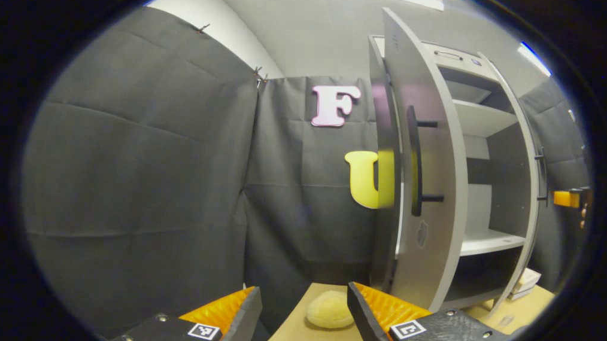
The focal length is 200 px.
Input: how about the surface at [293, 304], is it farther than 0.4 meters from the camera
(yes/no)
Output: yes
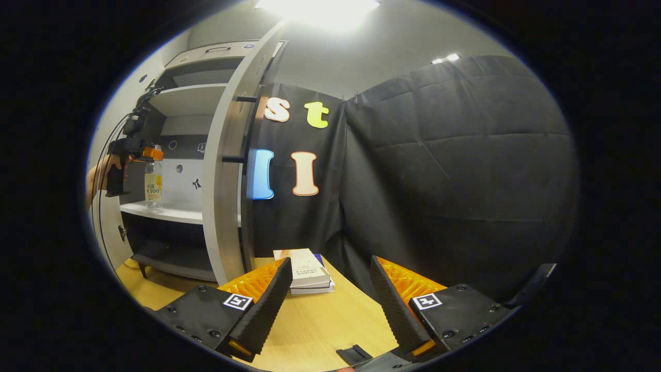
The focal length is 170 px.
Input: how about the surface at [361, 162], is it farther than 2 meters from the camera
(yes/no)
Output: no
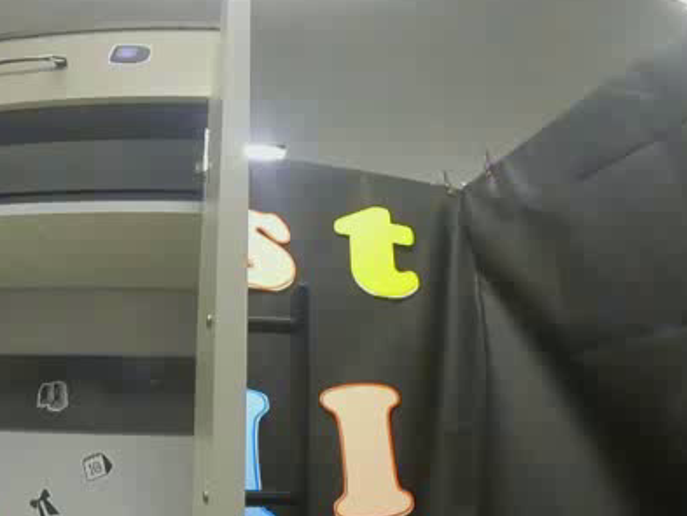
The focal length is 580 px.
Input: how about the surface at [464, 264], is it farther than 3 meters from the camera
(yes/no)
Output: no
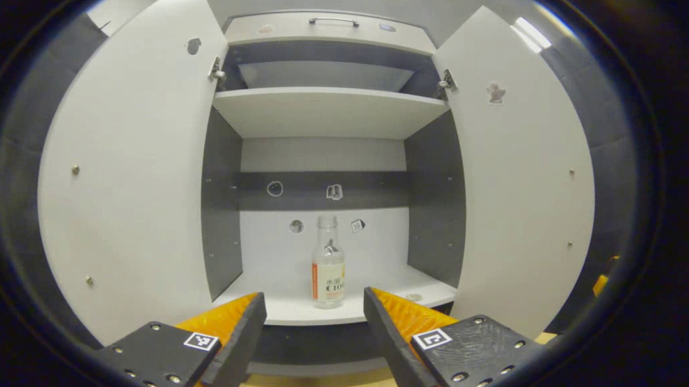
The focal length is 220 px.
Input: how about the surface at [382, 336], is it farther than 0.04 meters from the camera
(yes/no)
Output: yes
